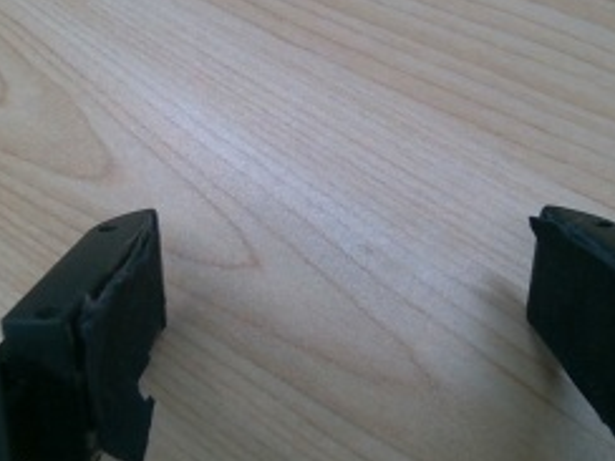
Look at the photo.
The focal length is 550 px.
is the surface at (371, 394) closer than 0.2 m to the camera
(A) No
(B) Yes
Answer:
B
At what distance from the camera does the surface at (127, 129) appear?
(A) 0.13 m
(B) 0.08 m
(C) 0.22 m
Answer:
A
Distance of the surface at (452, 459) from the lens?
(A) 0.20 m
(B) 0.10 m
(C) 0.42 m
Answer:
B
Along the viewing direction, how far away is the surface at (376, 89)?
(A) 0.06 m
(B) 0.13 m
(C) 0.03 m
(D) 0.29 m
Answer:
B
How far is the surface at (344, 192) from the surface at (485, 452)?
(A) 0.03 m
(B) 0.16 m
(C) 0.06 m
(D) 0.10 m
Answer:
C
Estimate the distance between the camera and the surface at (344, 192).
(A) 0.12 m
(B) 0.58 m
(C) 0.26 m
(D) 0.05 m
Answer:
A
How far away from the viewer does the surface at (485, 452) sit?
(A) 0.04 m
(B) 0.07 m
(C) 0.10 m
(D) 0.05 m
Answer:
C
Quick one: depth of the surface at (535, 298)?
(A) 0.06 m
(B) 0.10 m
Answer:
B
